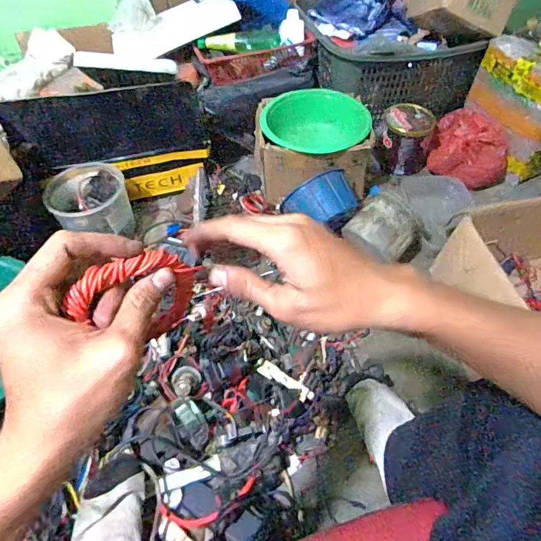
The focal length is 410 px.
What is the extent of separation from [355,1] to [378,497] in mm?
1274

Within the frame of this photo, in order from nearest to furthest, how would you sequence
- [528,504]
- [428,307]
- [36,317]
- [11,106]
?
[36,317]
[428,307]
[528,504]
[11,106]

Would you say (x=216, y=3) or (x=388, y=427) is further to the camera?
(x=216, y=3)

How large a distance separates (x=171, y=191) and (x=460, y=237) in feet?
2.426

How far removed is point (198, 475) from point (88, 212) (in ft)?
1.872

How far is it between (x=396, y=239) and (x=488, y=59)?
62.2cm

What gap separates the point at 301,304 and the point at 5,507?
174mm

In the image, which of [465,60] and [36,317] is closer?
[36,317]

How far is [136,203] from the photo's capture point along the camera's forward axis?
44.23 inches

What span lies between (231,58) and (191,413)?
858mm

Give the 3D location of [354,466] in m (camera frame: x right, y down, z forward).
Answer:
(0.145, 0.323, 0.762)

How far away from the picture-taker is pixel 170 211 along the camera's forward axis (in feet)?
3.627

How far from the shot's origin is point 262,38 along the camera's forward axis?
1.038m

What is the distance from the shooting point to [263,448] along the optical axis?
29.17 inches

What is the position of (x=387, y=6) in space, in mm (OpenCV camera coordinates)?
(348, -788, 1087)

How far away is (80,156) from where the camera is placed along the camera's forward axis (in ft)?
3.232

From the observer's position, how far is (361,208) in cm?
90.3

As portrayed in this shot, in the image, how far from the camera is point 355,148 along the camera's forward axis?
3.187 feet

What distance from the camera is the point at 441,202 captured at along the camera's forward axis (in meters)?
1.041

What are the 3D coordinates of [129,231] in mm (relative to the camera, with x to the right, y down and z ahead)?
(-333, -99, 1000)

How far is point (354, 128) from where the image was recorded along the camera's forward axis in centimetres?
103.6

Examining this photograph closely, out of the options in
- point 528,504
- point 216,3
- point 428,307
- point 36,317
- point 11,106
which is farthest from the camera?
point 216,3

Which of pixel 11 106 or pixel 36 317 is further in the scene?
pixel 11 106
